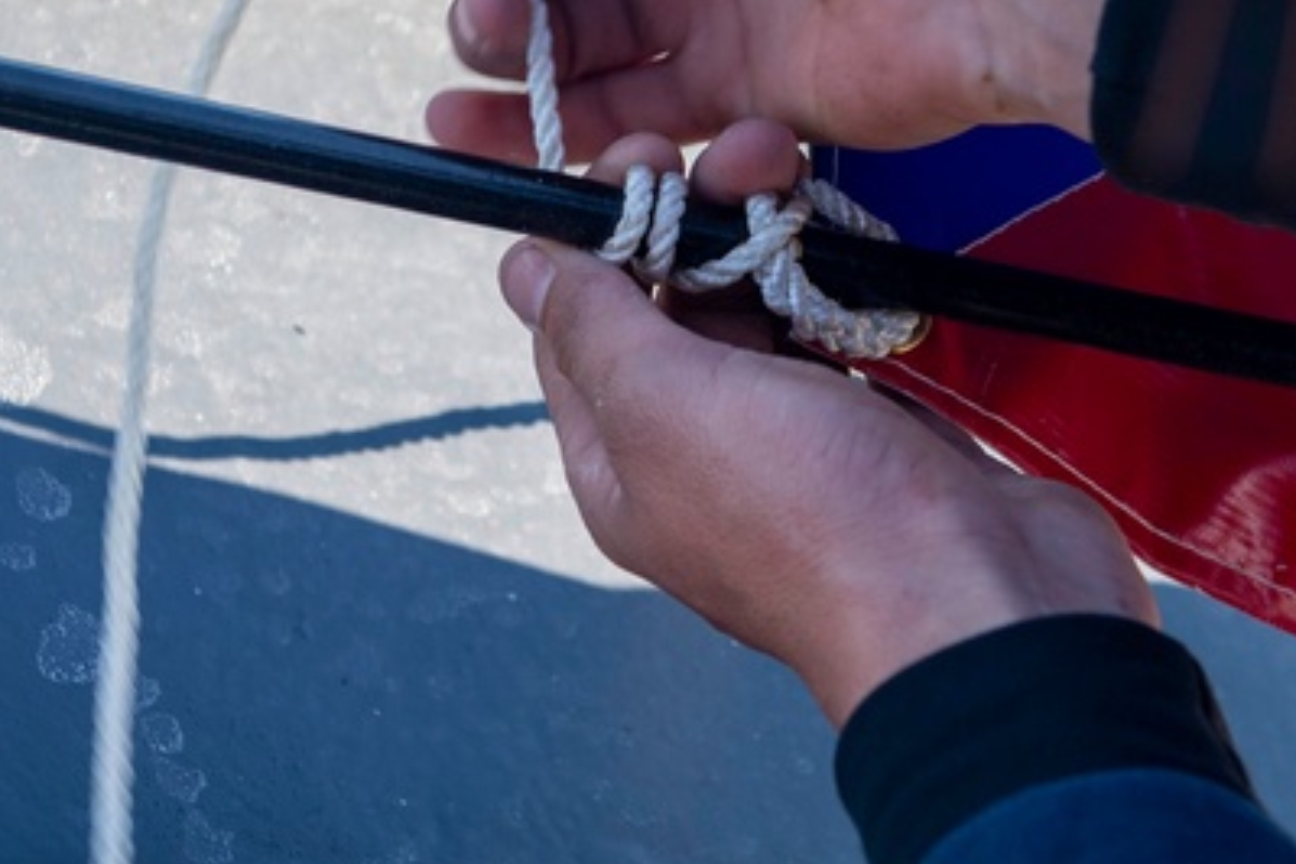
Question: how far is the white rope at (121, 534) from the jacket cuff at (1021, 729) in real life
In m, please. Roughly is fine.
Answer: about 0.25 metres

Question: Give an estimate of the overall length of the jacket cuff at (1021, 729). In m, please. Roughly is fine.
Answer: about 0.08 metres

